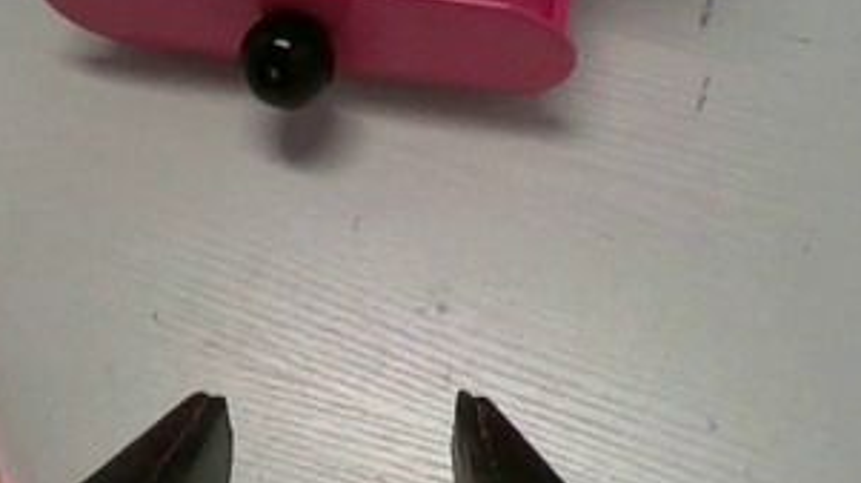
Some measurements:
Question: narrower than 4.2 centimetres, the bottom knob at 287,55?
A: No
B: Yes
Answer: B

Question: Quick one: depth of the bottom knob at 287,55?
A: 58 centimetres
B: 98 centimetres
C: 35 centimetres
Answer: C

